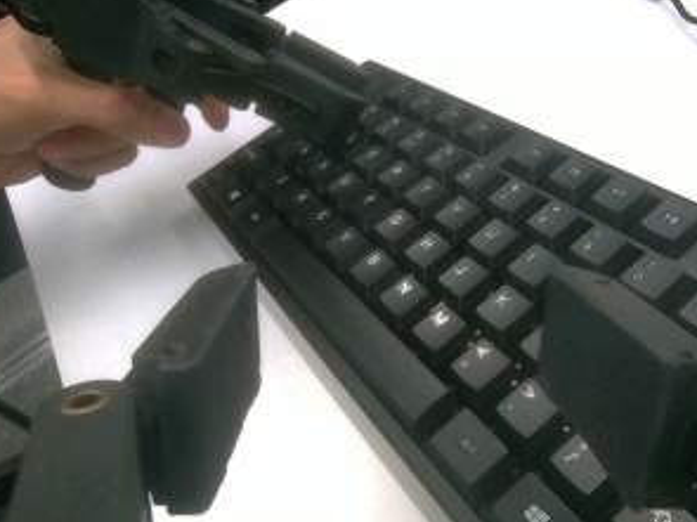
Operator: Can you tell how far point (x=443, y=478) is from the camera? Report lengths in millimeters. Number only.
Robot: 141
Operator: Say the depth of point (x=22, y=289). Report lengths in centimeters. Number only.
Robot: 137.9
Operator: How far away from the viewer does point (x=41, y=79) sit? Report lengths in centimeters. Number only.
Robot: 20.3
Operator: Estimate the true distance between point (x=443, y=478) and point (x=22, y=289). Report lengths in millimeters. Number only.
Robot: 1531
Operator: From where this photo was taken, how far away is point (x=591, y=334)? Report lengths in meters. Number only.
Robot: 0.082
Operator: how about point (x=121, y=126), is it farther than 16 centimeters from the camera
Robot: Yep
